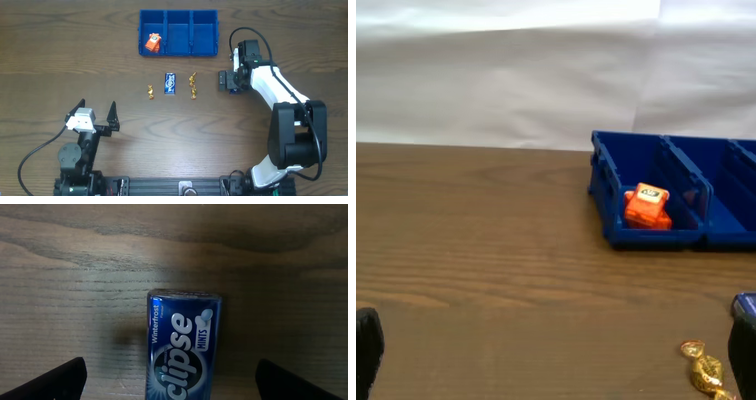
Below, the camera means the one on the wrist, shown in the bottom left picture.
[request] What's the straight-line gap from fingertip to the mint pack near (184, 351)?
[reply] 0.8cm.
